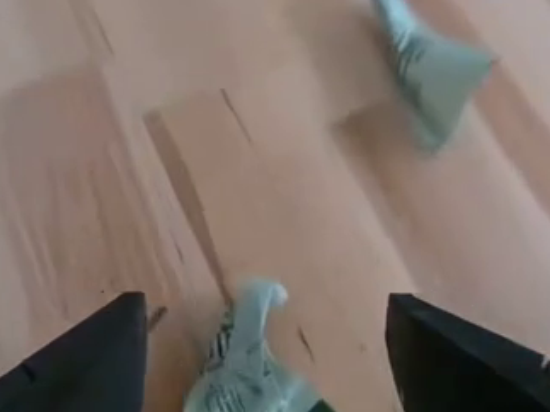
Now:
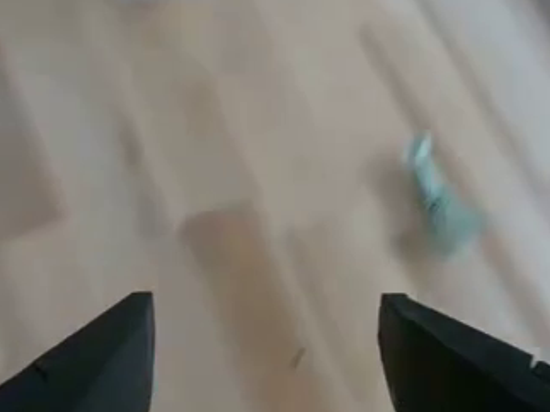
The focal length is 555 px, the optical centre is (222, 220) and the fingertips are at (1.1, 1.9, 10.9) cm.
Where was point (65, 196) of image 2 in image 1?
out of view
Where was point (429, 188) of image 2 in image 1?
[400, 21]
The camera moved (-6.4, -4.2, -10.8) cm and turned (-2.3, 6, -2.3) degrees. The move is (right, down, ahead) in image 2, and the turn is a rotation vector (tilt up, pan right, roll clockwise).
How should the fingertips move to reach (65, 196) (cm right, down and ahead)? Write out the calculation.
Same point in image 1: out of view, so can't triangulate
Depth: about 24.5 cm
Right of the camera = (x - centre x) * depth / focal length = (65 - 222) * 24.5 / 555 = -6.9 cm
Down from the camera = (y - centre y) * depth / focal length = (196 - 220) * 24.5 / 555 = -1.1 cm
From the fingertips = (right, down, depth) - fingertips = (-6.9, -1.1, 24.5) - (1.1, 1.9, 10.9) = (-8.0, -3.0, 13.6) cm
Is that point where the fingertips would close? no
